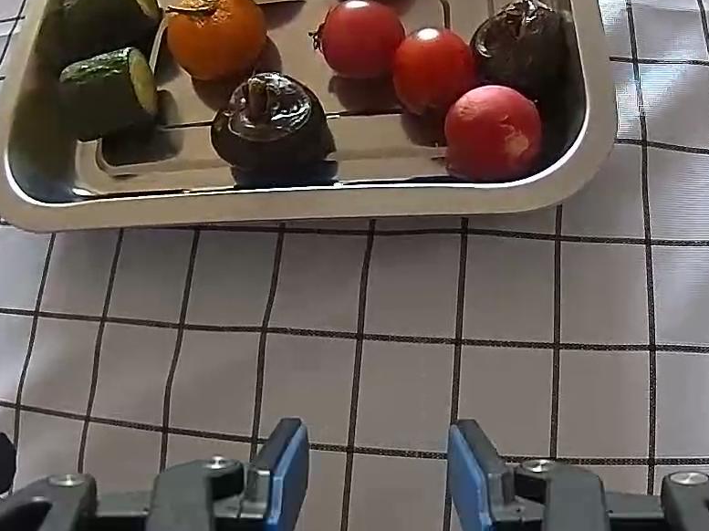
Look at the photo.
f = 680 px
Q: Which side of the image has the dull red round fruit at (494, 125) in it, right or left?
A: right
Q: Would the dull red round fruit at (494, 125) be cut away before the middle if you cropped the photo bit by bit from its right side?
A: yes
